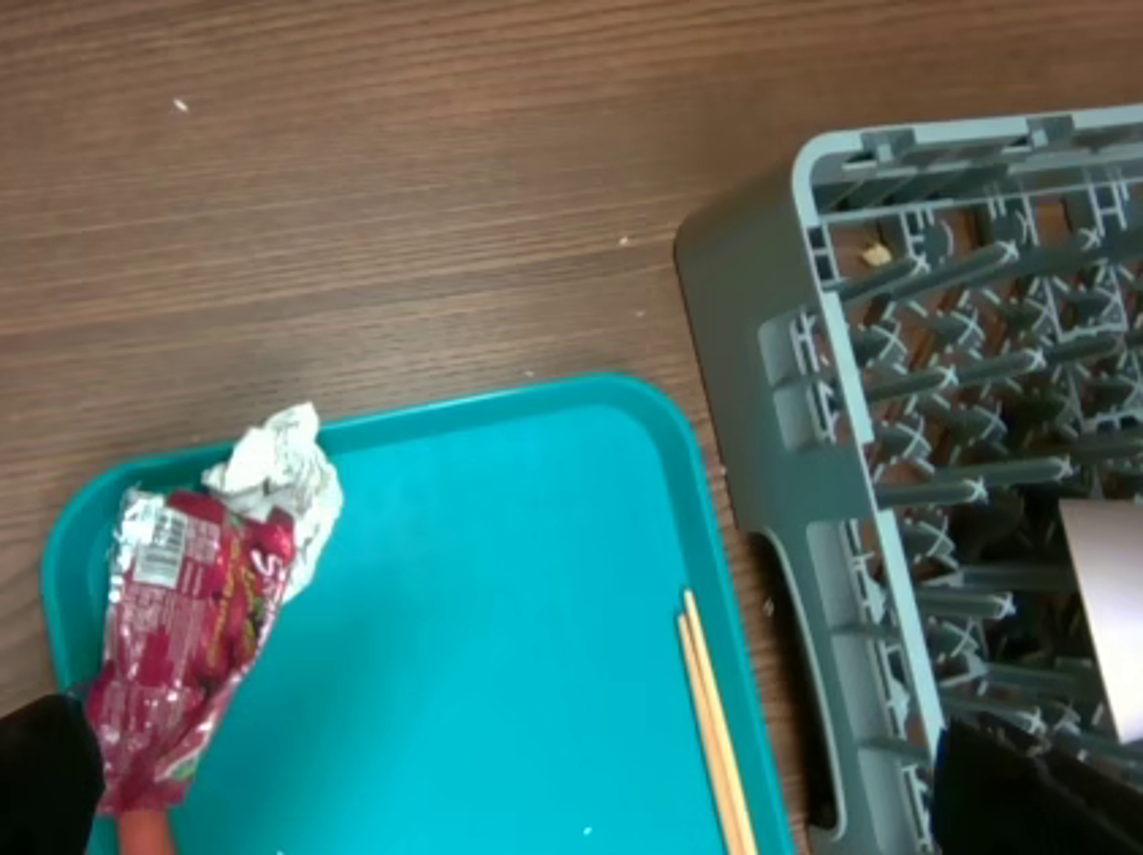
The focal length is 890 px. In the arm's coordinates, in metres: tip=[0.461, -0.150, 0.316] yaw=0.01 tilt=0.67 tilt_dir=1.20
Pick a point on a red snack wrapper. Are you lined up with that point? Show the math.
Red snack wrapper: pixel (204, 563)
Going straight down, the gripper lands at: (312, 616)
Gap right in the image ≈ -0.046 m
Gap up in the image ≈ 0.023 m
Image right, in the arm's axes = (cos(yaw), sin(yaw)) = (cos(0.01), sin(0.01)) = (1.000, 0.010)
Image up, in the arm's axes = (-sin(yaw), cos(yaw)) = (-0.010, 1.000)
Move = gap right · image right + gap up · image up = -0.046 · (1.000, 0.010) + 0.023 · (-0.010, 1.000) = (-0.046, 0.023) m
New position = tip + move = (0.461, -0.150) + (-0.046, 0.023) = (0.415, -0.127) m
Length of the move = √((-0.046)² + 0.023²) = 0.051 m
Lined up (within 0.02 m)? 0.051 ≥ 0.02, so no
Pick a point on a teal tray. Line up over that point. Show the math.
Teal tray: pixel (452, 774)
Going straight down, the gripper lands at: (312, 616)
Gap right in the image ≈ 0.066 m
Gap up in the image ≈ -0.072 m
Image right, in the arm's axes = (cos(yaw), sin(yaw)) = (cos(0.01), sin(0.01)) = (1.000, 0.010)
Image up, in the arm's axes = (-sin(yaw), cos(yaw)) = (-0.010, 1.000)
Move = gap right · image right + gap up · image up = 0.066 · (1.000, 0.010) + (-0.072) · (-0.010, 1.000) = (0.067, -0.071) m
New position = tip + move = (0.461, -0.150) + (0.067, -0.071) = (0.528, -0.221) m
Length of the move = √(0.067² + (-0.071)²) = 0.098 m
Lined up before the move (within 0.02 m)? 0.098 ≥ 0.02, so no
